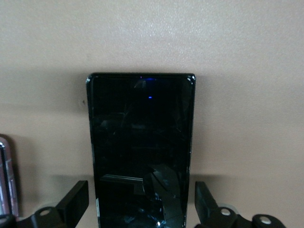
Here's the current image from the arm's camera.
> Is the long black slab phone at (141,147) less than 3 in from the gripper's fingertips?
Yep.
